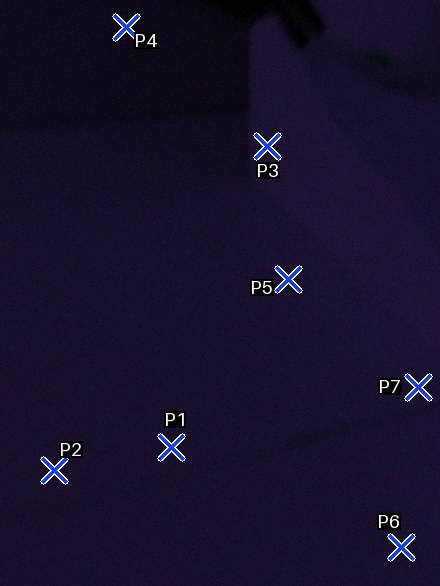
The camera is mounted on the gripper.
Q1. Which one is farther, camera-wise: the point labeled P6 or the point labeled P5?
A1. The point labeled P5.

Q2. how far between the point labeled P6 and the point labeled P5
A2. Approximately 0.296 m.

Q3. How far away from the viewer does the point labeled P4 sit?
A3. Approximately 0.902 m.

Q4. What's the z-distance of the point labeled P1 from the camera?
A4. Approximately 0.410 m.

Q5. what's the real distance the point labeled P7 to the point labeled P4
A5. Approximately 0.739 m.

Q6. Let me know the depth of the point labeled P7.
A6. Approximately 0.468 m.

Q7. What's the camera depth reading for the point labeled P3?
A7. Approximately 0.754 m.

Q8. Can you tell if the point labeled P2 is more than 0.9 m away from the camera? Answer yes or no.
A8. No.

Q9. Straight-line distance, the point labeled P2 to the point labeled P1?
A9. Approximately 0.083 m.

